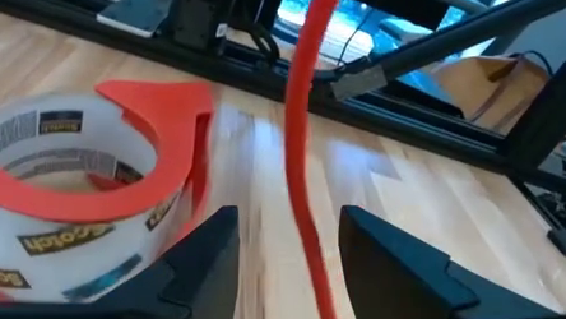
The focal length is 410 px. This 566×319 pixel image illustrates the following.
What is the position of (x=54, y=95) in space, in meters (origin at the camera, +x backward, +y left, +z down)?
(-0.179, 0.105, -0.030)

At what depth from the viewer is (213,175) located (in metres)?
0.265

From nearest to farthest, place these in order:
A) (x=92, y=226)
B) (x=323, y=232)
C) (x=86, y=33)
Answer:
(x=92, y=226) < (x=323, y=232) < (x=86, y=33)

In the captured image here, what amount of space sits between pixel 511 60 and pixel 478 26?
3.047 ft

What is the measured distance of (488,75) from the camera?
1.197 metres

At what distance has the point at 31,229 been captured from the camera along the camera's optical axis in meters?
0.125

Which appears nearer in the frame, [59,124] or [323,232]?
[59,124]

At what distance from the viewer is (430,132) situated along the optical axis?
0.433 meters

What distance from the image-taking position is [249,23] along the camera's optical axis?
1.279 ft

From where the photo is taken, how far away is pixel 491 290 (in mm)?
65

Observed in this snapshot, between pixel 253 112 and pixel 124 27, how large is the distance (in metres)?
0.140

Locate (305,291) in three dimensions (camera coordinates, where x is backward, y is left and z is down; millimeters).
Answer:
(-215, -11, 68)

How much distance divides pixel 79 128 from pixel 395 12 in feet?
2.064

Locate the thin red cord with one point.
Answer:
(297,149)

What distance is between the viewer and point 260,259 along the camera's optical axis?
0.221m

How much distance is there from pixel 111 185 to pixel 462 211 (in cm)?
28.0

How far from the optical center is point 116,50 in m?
0.359

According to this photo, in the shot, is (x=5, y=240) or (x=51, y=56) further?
(x=51, y=56)
